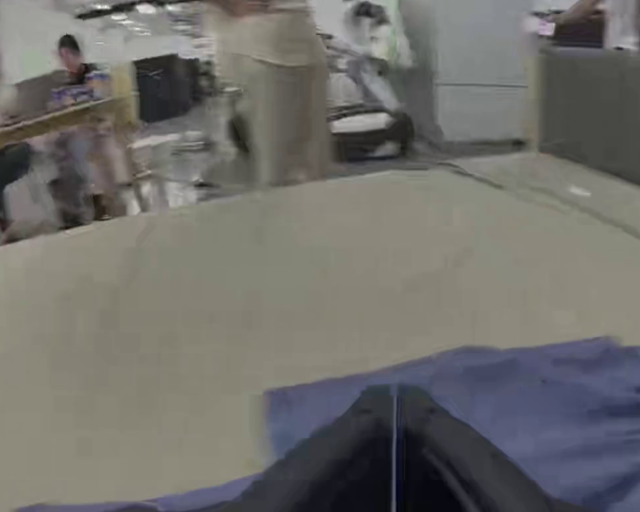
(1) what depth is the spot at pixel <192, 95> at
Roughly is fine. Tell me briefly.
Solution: Around 6.6m.
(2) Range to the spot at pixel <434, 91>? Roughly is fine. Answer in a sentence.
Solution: The spot at pixel <434, 91> sits about 2.8m away.
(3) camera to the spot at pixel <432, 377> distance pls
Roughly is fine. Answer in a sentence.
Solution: It's 0.3m away.
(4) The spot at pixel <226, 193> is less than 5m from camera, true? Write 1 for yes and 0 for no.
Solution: 1
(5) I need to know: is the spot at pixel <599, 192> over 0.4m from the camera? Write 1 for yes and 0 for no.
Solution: 1
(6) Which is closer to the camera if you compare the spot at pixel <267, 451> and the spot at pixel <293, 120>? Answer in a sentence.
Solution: The spot at pixel <267, 451> is the nearer one.
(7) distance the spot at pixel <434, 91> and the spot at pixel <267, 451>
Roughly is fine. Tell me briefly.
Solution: Approximately 3.1m.
